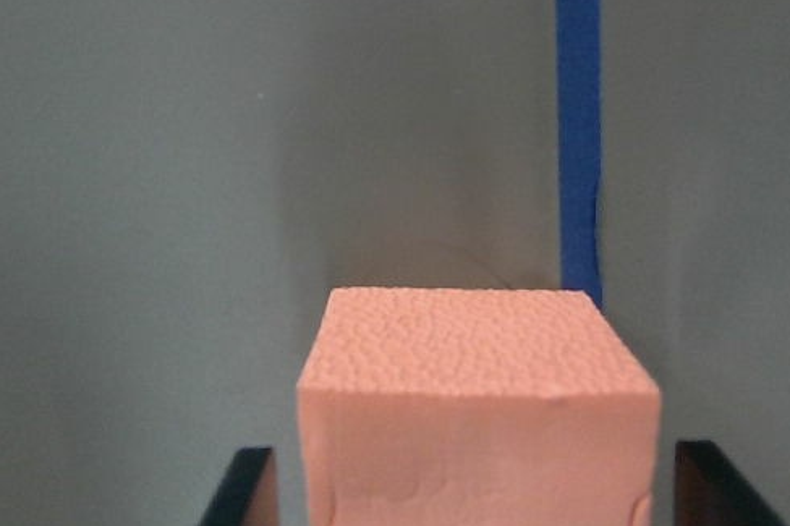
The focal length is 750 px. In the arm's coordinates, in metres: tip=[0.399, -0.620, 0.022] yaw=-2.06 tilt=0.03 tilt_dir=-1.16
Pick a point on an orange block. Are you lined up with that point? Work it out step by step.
Orange block: at (479, 424)
Going straight down, the gripper lands at: (472, 470)
Gap right in the image ≈ -0.002 m
Gap up in the image ≈ 0.025 m
Image right, in the arm's axes = (cos(yaw), sin(yaw)) = (cos(-2.06), sin(-2.06)) = (-0.470, -0.883)
Image up, in the arm's axes = (-sin(yaw), cos(yaw)) = (0.883, -0.470)
Move = gap right * image right + gap up * image up = -0.002 * (-0.470, -0.883) + 0.025 * (0.883, -0.470) = (0.023, -0.010) m
New position = tip + move = (0.399, -0.620) + (0.023, -0.010) = (0.422, -0.630) m
Distance to move = sqrt(0.023^2 + (-0.010)^2) = 0.025 m
Lined up (within 0.02 m)? 0.025 >= 0.02, so no
